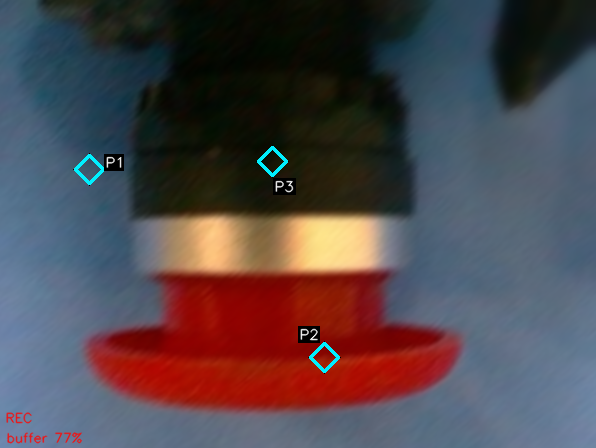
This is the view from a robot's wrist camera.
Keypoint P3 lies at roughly 9.0 centimeters from the camera.
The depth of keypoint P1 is 11.9 centimeters.
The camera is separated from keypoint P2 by 8.7 centimeters.
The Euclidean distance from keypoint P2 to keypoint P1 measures 4.8 centimeters.
